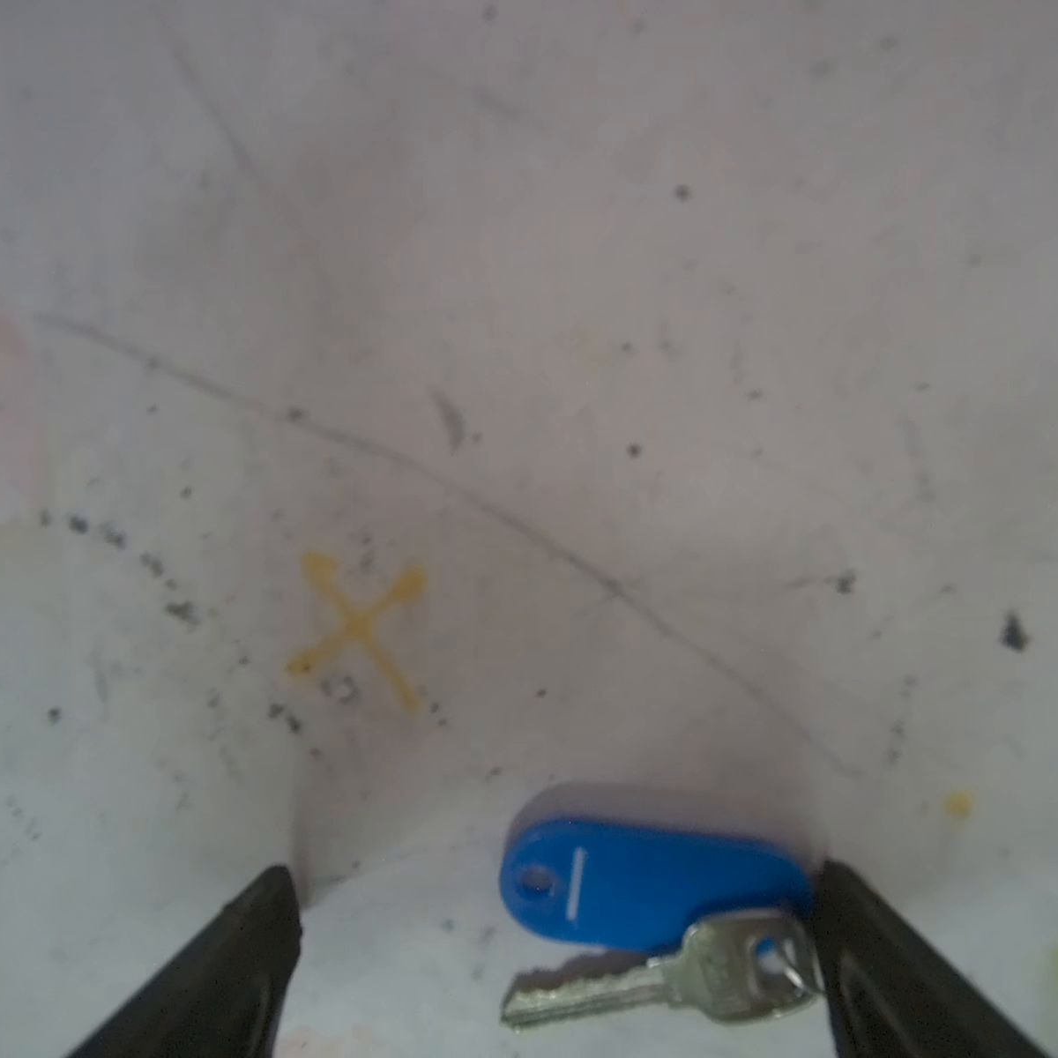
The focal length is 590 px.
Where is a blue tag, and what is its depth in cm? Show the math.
Pixel: (596, 883)
Edges: (648, 952), (662, 830)
Size in pixels = sqrt((662 - 648)^2 + (952 - 830)^2) = 123 px
Actual size ≈ 2.0 cm
Distance from the camera = focal length * actual size / size in pixels = 590 * 2.0 / 123 = 9.6 cm
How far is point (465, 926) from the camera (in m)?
0.099
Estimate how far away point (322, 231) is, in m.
0.078
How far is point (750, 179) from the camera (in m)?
0.075
